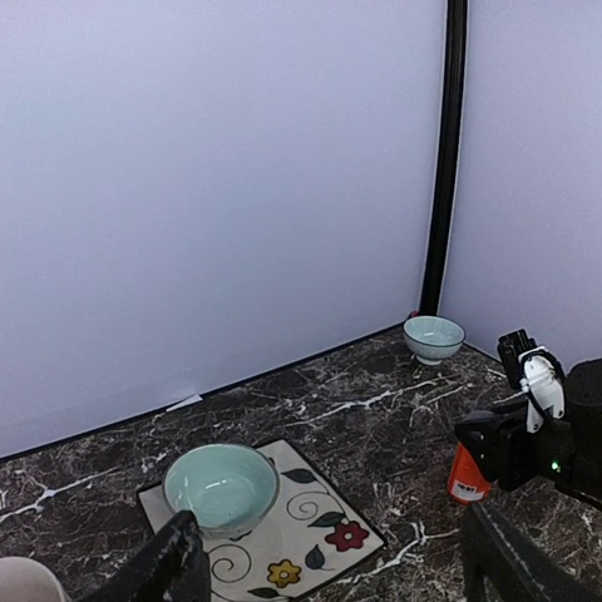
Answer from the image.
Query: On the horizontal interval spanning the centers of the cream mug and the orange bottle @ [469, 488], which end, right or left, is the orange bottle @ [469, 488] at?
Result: right
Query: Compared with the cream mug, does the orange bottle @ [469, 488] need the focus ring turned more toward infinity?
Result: yes
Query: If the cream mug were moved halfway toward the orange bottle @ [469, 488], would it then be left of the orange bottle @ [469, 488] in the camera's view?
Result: yes
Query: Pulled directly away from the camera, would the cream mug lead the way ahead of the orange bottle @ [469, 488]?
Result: no
